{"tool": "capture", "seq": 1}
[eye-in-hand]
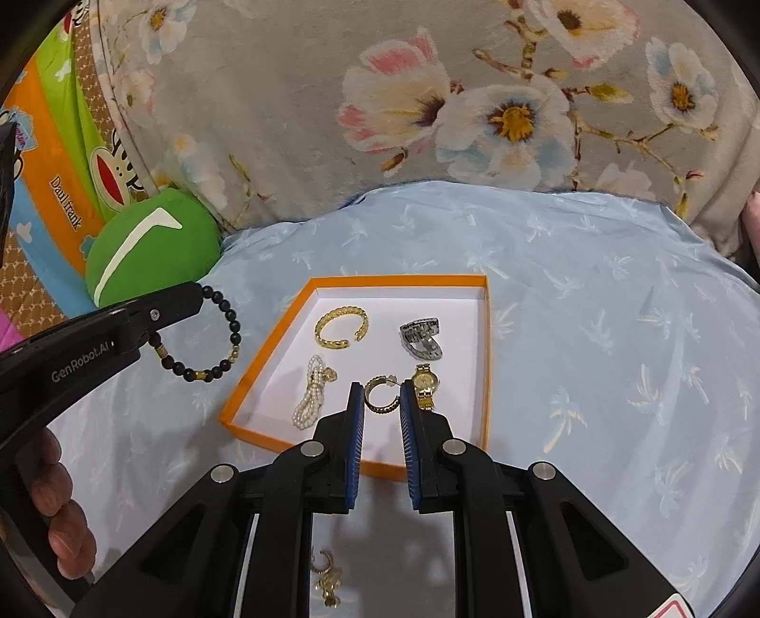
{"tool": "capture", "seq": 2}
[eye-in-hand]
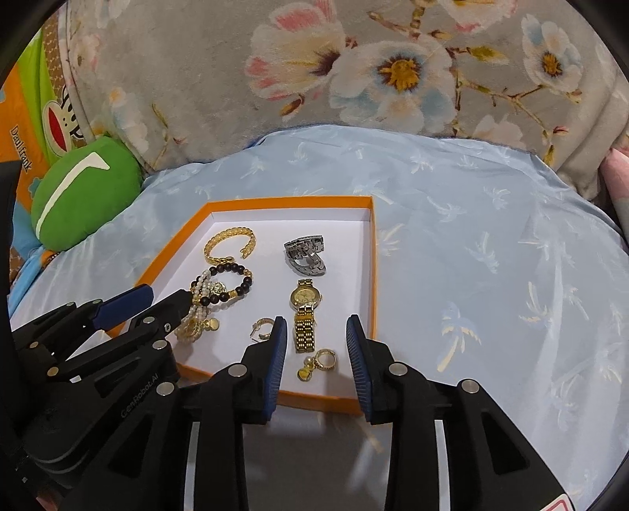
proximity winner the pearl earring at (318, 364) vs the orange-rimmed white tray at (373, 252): The pearl earring
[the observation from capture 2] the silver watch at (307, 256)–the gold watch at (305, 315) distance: 0.061 m
